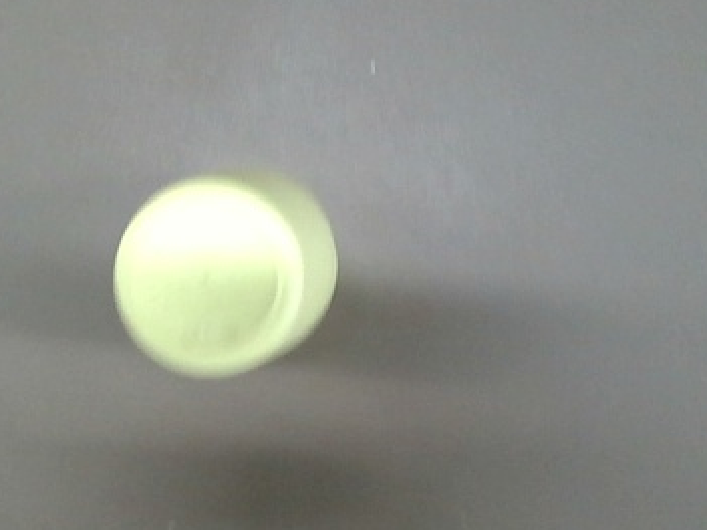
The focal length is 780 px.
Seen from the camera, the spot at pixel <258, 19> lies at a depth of 30.1 centimeters.
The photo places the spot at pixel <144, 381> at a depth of 30.8 centimeters.
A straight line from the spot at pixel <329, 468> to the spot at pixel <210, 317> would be 11.4 centimeters long.
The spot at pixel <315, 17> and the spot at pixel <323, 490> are 18.6 centimeters apart.
